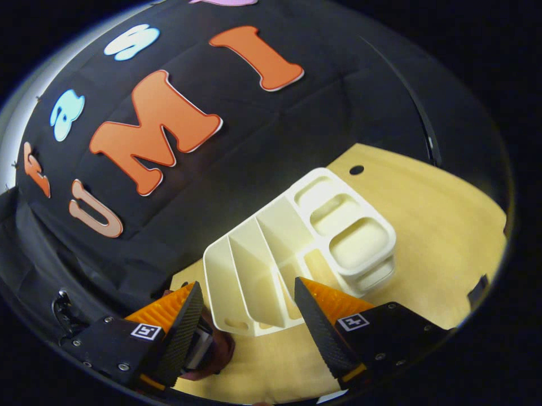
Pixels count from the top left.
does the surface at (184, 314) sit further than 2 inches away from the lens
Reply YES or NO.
YES
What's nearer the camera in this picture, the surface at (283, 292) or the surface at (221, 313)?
the surface at (221, 313)
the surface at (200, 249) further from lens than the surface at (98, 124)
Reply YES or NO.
YES
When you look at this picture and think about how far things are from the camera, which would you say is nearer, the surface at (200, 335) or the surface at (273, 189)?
the surface at (200, 335)
